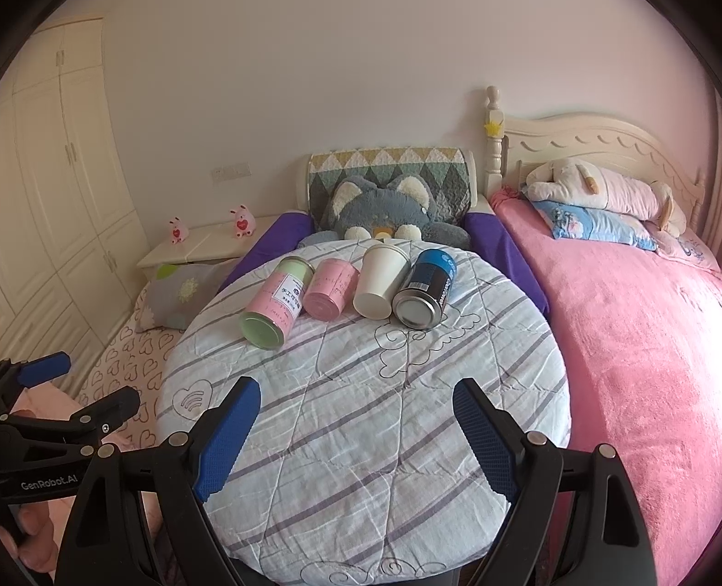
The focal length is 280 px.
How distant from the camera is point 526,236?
0.846 meters

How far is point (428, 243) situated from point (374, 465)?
42.1cm

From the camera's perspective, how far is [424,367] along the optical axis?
309 millimetres

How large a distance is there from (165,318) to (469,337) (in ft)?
4.050

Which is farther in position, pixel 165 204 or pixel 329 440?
pixel 165 204

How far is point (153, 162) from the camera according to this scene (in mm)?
1291

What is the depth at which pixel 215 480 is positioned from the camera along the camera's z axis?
6.3cm

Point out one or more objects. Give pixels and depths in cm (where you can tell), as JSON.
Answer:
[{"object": "blue can", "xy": [427, 288], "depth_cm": 33.1}, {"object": "white paper cup", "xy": [381, 281], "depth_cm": 36.7}, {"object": "small pink can", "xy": [331, 288], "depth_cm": 36.8}, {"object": "pink bed", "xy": [636, 323]}, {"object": "striped quilt", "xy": [361, 406], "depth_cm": 27.9}]

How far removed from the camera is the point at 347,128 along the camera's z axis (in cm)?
112.7

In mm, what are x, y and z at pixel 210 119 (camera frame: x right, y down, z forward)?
(-781, -929, 1133)

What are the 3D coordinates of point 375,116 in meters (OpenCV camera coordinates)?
(0.066, -0.782, 1.073)

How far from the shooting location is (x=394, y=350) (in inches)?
13.24

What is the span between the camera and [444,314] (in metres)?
0.377

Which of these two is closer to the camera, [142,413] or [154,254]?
[142,413]

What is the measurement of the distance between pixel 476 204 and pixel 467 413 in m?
1.118

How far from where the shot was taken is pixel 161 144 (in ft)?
3.994

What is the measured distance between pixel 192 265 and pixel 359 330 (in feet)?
3.745
